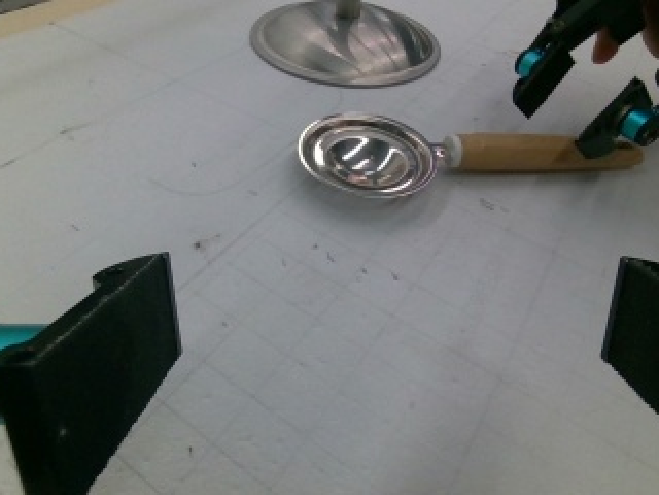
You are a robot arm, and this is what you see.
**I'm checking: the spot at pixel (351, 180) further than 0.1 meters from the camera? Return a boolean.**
true

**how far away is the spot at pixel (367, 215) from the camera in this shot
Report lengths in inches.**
Depth: 8.7 inches.

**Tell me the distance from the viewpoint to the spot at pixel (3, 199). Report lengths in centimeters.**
Maybe 21.2 centimeters.

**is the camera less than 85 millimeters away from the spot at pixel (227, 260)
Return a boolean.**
false

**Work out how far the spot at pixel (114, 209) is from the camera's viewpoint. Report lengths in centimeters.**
That's 21.3 centimeters.

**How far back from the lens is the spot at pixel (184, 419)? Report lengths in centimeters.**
Maybe 14.9 centimeters.

